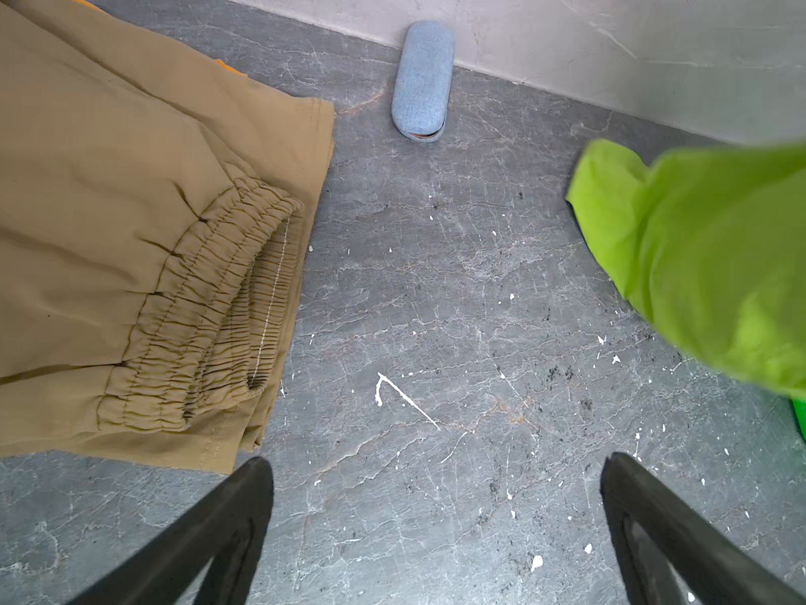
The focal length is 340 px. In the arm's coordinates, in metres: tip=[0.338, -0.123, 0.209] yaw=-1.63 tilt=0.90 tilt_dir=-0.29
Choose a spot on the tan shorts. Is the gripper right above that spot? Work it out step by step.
Tan shorts: pixel (112, 236)
Going straight down, the gripper lands at: (365, 457)
Error right in the picture ~ -0.162 m
Error up in the picture ~ 0.115 m
Picture right, in the arm's axes = (cos(yaw), sin(yaw)) = (cos(-1.63), sin(-1.63)) = (-0.059, -0.998)
Picture up, in the arm's axes = (-sin(yaw), cos(yaw)) = (0.998, -0.059)
Move = error right * picture right + error up * picture up = -0.162 * (-0.059, -0.998) + 0.115 * (0.998, -0.059) = (0.124, 0.155) m
Goal = tip + move = (0.338, -0.123) + (0.124, 0.155) = (0.462, 0.032) m
Distance to move = sqrt(0.124**2 + 0.155**2) = 0.198 m
Lined up (within 0.02 m)? 0.198 >= 0.02, so no
